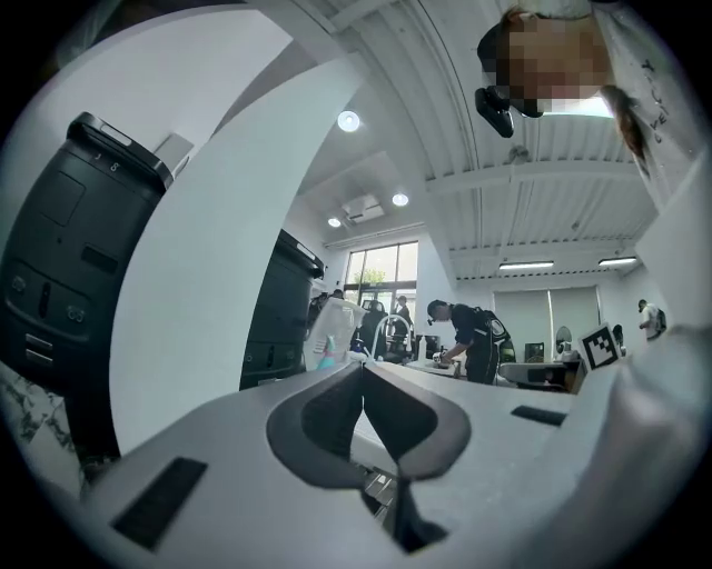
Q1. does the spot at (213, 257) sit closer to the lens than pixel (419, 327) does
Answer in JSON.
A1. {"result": true}

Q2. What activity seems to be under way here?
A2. Possibly cleaning or washing at sinks

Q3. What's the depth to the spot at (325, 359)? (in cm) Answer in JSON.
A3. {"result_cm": 54}

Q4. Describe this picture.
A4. A fisheye view past dark gripper jaws shows a bright white room with tall black cases or machines on the left, a person with a blurred face close by at the upper right, and other people farther back, one bending over a counter.

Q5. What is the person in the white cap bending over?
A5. The cap on the person bending over is dark, not white, and they are leaning over a sink or counter area.

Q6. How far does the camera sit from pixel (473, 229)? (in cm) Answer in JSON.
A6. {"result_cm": 257}

